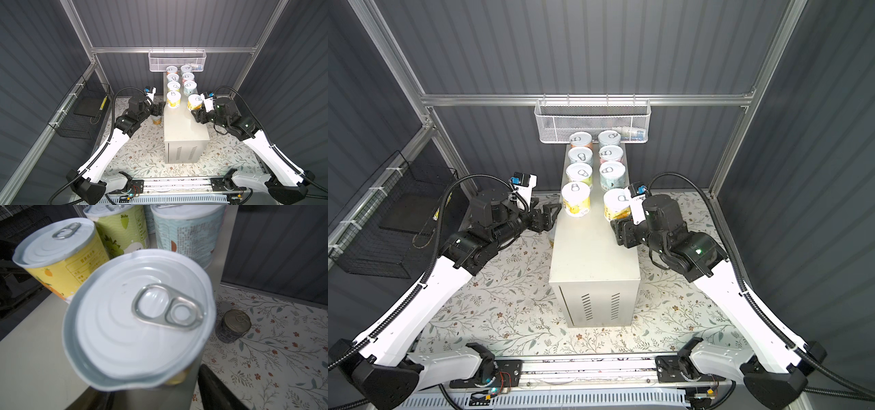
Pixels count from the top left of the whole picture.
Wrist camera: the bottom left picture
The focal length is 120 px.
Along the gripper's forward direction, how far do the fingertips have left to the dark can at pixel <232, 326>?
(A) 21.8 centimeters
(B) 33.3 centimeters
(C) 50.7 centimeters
A
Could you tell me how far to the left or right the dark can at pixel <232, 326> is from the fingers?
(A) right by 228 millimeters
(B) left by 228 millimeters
A
